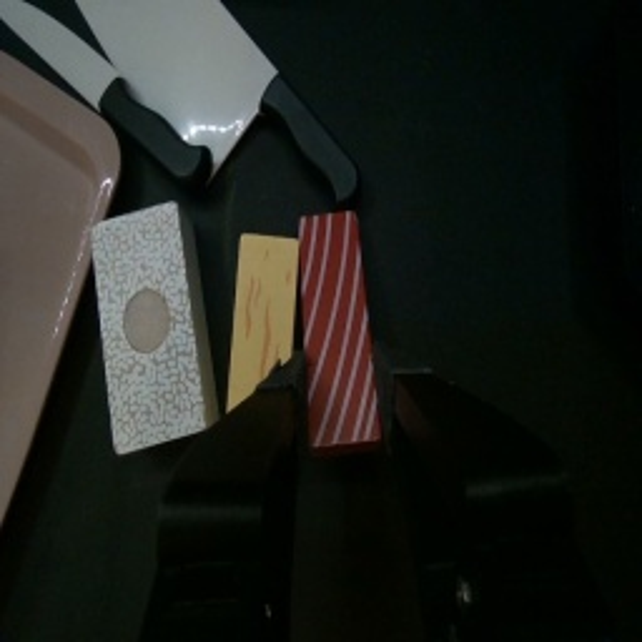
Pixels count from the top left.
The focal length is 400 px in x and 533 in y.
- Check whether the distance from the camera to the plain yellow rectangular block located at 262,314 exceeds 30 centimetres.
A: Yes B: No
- B
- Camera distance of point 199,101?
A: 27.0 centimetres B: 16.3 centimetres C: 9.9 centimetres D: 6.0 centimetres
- B
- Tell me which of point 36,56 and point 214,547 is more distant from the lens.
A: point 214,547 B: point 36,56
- B
